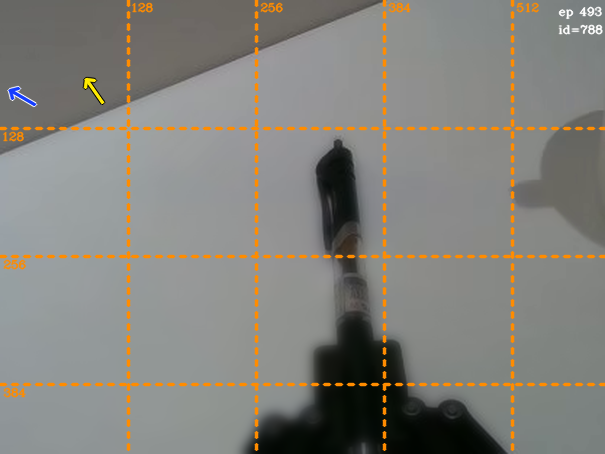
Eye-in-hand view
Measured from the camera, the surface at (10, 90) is twenty-nine centimetres away.
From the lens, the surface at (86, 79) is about thirty centimetres away.
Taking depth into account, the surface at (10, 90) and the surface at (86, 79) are four centimetres apart.
